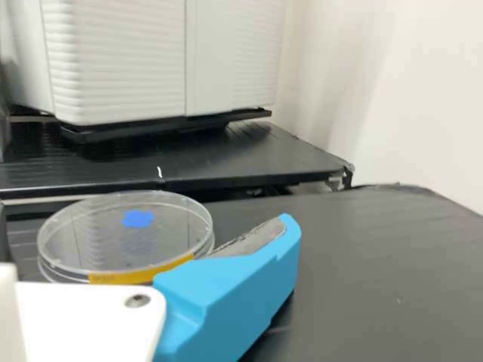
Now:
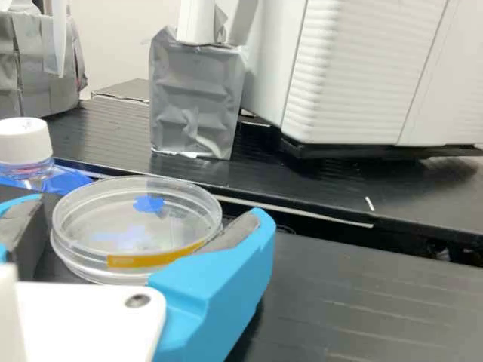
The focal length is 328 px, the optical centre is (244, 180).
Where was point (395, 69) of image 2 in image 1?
[155, 43]
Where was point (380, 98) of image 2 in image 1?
[150, 72]
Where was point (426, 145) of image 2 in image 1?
[216, 112]
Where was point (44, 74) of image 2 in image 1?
out of view
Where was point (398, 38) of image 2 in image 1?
[147, 11]
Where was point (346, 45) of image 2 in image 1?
[89, 20]
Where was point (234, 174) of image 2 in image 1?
[5, 174]
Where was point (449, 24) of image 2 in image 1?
out of view
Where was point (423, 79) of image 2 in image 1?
[187, 51]
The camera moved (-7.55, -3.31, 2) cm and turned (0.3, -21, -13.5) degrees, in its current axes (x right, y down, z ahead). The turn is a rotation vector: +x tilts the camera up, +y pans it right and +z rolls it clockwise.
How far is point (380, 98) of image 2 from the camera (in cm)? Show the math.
Same point in image 1: (150, 72)
Lens distortion: small
Without the rotation = (150, 72) rotated by (-0.3, 21, 13.5) degrees = (299, 72)
Disparity in x = 299 − 380 = -81 px
Pixels from centre = 299 − 244 = 55 px
Depth = (focal length × move right − pixels from centre × move ahead) / disparity = (328 × (-7.55) − 55 × 2) / (-81) = (-2476.4 − 110) / (-81) = -2586.4 / (-81) = 31.9 cm
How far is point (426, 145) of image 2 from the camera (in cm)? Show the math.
Same point in image 1: (216, 112)
Lens distortion: small
Without the rotation = (216, 112) rotated by (-0.3, 21, 13.5) degrees = (355, 121)
Disparity in x = 355 − 426 = -71 px
Pixels from centre = 355 − 244 = 111 px
Depth = (focal length × move right − pixels from centre × move ahead) / disparity = (328 × (-7.55) − 111 × 2) / (-71) = (-2476.4 − 222) / (-71) = -2698.4 / (-71) = 38.0 cm
